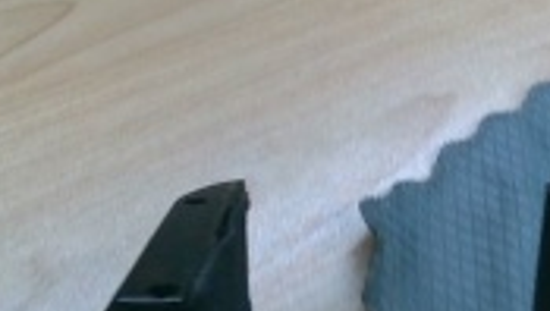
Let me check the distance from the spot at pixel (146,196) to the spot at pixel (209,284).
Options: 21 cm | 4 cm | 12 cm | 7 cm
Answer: 7 cm
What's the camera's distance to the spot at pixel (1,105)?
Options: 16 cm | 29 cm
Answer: 16 cm
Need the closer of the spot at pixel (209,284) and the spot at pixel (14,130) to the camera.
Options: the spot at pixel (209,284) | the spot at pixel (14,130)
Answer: the spot at pixel (209,284)
